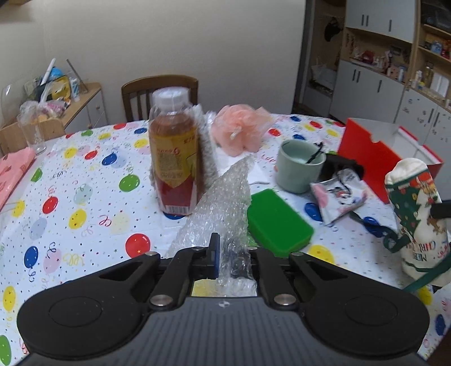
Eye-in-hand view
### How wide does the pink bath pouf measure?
11.7 centimeters

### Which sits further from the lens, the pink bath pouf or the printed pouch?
The pink bath pouf sits farther back.

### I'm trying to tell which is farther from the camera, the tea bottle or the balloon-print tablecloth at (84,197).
The balloon-print tablecloth, by depth.

